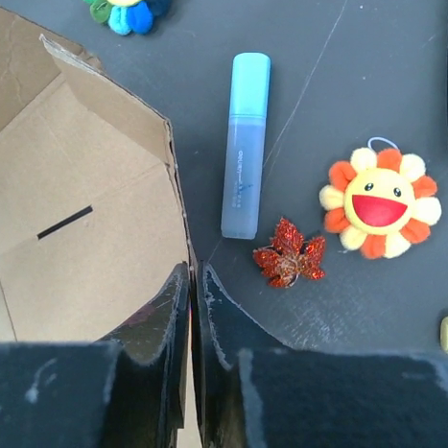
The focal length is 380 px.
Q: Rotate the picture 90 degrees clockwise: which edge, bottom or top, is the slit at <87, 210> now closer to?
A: Top.
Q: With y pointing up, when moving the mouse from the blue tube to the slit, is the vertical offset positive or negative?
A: Negative.
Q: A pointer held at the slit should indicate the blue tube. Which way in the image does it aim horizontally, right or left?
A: Right.
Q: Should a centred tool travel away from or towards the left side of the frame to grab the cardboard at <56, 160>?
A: Towards.
